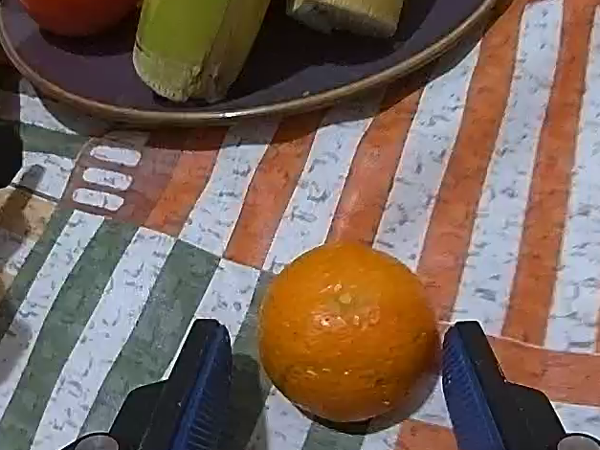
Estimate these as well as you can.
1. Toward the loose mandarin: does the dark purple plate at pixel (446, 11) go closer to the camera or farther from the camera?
Closer.
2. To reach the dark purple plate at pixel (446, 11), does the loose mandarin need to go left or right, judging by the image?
Right.
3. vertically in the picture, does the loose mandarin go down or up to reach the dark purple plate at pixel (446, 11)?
Up.
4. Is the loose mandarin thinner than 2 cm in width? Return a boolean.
False
